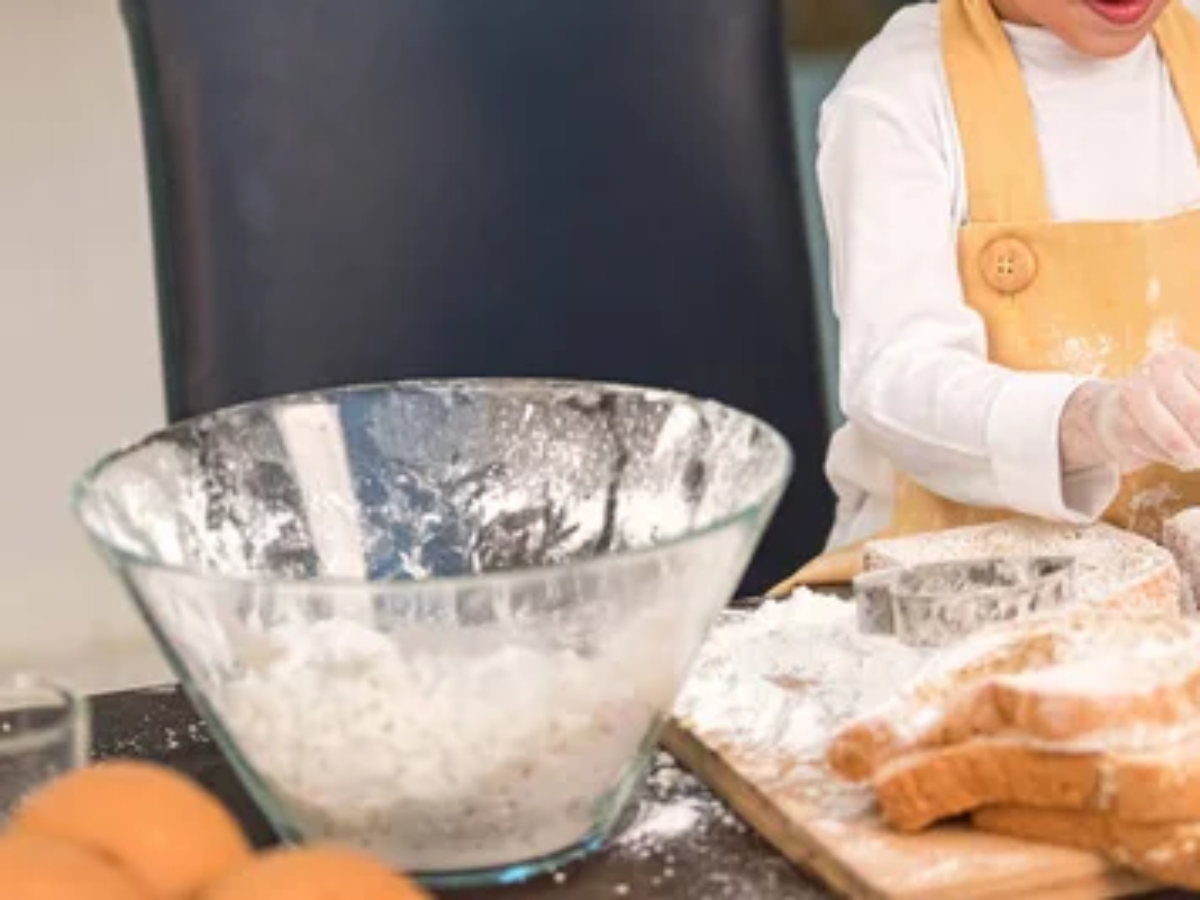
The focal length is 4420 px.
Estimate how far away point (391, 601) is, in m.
1.370
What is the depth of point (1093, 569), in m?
1.564
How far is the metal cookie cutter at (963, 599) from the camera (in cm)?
151.8
